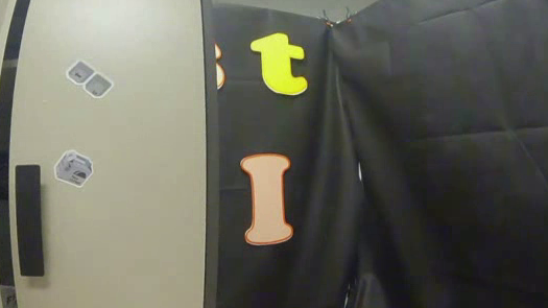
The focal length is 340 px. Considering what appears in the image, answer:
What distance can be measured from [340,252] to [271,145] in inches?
17.85

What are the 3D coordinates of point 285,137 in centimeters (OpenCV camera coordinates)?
(4.0, -6.2, 109.3)

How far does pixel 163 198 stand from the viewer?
0.371 m

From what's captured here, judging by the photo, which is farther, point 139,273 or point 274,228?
point 274,228

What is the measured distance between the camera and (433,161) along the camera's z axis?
85.4 cm

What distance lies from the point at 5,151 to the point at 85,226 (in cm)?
13.8

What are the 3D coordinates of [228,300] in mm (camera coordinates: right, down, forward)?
(-117, 493, 907)

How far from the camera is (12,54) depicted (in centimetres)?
29.7

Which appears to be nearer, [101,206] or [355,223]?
[101,206]

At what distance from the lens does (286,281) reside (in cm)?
99.4

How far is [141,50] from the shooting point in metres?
0.380

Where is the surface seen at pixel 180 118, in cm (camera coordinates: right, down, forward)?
(-11.2, -5.1, 39.6)

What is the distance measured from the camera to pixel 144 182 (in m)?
0.361

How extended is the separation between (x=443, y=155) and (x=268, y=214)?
0.563m

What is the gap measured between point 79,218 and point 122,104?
0.160 metres

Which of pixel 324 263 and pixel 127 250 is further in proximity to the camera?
pixel 324 263

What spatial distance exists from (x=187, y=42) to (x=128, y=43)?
7.8 cm

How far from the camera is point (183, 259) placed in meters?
0.375

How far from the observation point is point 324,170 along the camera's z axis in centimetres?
112.3

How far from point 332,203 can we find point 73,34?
95.0 centimetres

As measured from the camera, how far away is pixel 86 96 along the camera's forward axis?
0.336 meters
